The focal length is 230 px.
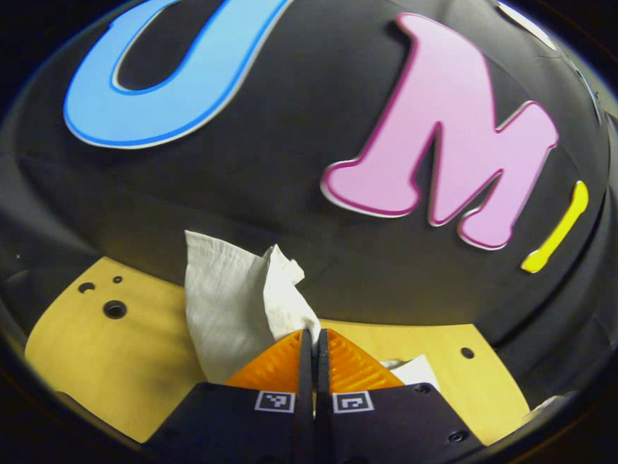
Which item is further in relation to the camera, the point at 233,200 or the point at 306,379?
the point at 233,200

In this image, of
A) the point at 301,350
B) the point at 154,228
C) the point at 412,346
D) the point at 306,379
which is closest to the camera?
the point at 306,379

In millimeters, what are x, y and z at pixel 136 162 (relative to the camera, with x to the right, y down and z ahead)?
(-207, -93, 201)

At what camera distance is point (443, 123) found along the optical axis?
7.08 inches

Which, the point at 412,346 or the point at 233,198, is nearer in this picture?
the point at 233,198

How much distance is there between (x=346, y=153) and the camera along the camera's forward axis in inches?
8.14

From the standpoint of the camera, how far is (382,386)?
6.9 centimetres

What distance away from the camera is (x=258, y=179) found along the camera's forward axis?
22.5 centimetres

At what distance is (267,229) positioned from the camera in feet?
0.883

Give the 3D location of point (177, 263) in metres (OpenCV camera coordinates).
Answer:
(-0.220, 0.060, 0.332)

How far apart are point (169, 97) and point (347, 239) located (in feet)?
0.910

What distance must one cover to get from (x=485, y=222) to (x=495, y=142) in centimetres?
13.5

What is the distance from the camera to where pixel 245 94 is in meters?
0.167

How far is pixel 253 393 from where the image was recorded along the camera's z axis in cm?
6.2

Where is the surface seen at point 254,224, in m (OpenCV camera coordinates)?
(-0.065, -0.011, 0.264)

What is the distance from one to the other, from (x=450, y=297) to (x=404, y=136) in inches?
15.46

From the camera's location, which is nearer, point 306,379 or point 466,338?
point 306,379

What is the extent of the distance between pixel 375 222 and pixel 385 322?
35.2 centimetres

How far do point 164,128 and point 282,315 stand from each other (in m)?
0.227

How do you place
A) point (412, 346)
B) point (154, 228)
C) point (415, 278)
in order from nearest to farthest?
point (154, 228) → point (415, 278) → point (412, 346)

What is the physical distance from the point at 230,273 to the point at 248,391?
0.129m

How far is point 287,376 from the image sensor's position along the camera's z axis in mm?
82

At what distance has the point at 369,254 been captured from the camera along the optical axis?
29.8 cm
